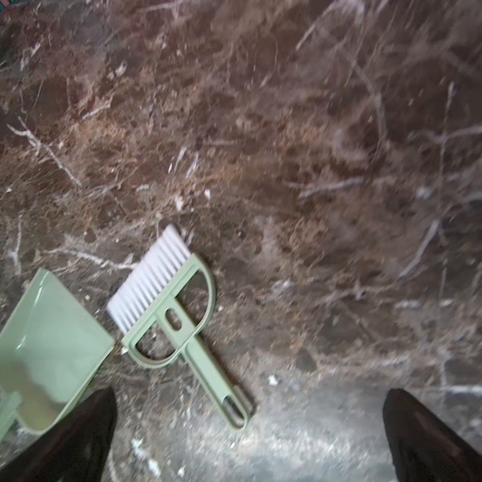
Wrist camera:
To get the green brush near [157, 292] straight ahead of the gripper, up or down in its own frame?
down
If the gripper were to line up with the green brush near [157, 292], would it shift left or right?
left
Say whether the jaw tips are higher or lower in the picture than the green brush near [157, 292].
lower
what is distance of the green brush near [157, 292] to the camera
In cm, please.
roughly 25.5cm
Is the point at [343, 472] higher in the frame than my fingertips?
no
